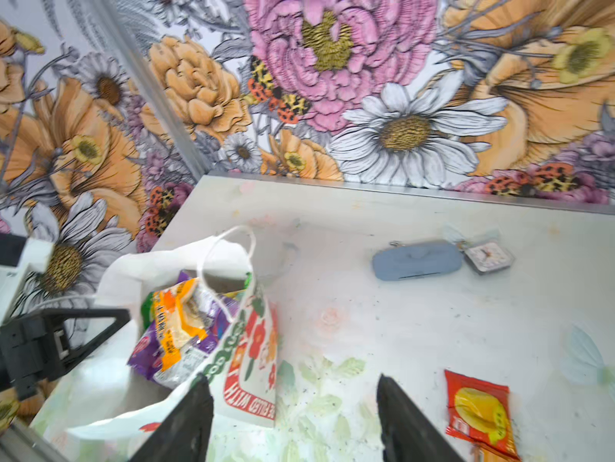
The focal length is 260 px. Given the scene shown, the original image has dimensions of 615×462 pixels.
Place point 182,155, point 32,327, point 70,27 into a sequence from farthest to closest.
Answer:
point 182,155 → point 70,27 → point 32,327

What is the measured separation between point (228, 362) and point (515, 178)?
64.5 centimetres

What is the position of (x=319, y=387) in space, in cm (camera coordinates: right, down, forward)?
(2.0, 25.2, 43.2)

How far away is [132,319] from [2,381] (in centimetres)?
11.4

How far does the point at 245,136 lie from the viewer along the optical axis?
0.729m

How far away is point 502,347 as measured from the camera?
42.3 centimetres

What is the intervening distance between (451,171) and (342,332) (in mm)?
415

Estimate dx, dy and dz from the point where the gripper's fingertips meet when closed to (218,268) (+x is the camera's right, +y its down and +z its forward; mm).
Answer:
(-117, -6, 257)

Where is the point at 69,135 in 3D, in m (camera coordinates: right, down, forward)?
(-0.513, -0.192, 0.540)

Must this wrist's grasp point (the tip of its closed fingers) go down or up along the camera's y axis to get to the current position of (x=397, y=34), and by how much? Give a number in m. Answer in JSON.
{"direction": "up", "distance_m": 0.356}

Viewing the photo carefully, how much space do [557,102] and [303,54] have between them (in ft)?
1.432

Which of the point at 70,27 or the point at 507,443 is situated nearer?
the point at 507,443

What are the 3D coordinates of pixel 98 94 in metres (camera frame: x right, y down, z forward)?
(-0.481, -0.292, 0.585)

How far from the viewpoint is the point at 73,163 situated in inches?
21.68

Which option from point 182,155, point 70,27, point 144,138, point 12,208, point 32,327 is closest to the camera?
point 32,327

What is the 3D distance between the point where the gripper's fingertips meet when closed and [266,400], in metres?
0.321

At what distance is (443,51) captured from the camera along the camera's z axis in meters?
0.449

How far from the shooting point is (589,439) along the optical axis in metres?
0.347

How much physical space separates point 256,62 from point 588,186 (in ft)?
2.298

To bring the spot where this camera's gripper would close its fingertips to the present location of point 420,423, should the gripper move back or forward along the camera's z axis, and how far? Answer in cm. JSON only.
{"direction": "back", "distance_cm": 2.6}

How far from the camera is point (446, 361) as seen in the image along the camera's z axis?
1.389 ft

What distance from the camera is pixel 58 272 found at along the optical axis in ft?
1.779

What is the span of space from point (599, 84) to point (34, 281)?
104.9 centimetres

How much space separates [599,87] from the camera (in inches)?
16.69

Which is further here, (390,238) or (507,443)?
(390,238)

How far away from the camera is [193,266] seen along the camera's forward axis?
13.70 inches

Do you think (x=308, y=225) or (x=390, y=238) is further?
(x=308, y=225)
